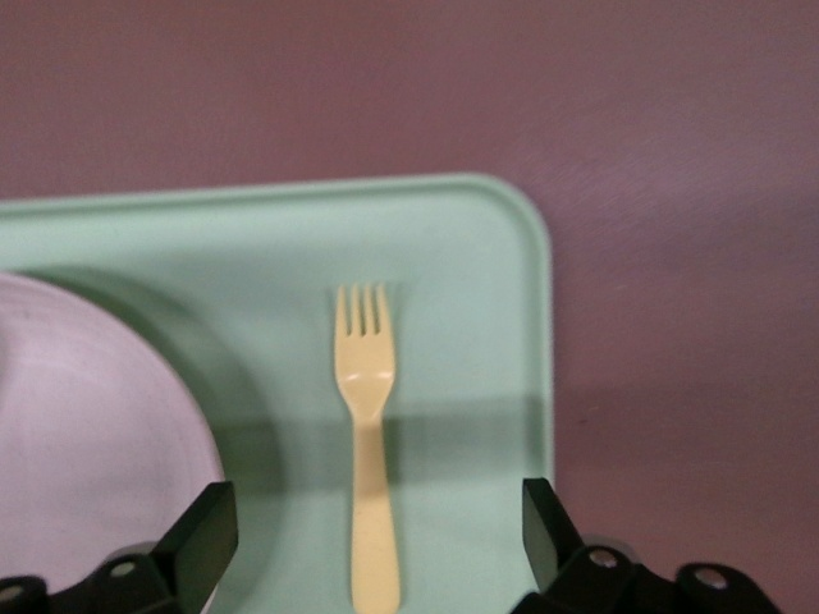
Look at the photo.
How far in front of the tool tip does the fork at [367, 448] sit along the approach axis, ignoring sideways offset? About 0.055 m.
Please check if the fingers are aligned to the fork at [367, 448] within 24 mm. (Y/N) Y.
